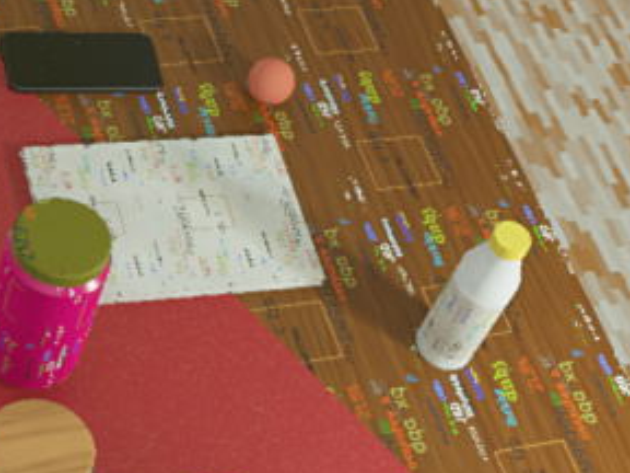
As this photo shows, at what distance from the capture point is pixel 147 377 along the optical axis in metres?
1.41

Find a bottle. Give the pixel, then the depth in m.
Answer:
[473, 298], 1.429 m

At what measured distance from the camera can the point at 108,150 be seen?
1.52 metres

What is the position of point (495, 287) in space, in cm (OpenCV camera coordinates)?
(14.4, 4.1, 141.7)

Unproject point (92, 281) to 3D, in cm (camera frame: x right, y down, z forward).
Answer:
(-16.2, 3.3, 127.7)

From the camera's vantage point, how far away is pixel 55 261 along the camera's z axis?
1.26 m

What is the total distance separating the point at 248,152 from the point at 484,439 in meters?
0.33

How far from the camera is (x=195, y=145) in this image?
1557mm

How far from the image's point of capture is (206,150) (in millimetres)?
1558

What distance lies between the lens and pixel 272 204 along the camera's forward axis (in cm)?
154.2

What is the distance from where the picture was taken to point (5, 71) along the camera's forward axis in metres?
1.55

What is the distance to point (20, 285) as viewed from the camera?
4.160ft

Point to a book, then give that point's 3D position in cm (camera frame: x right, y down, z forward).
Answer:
(184, 213), at (-11.2, -2.0, 150.7)
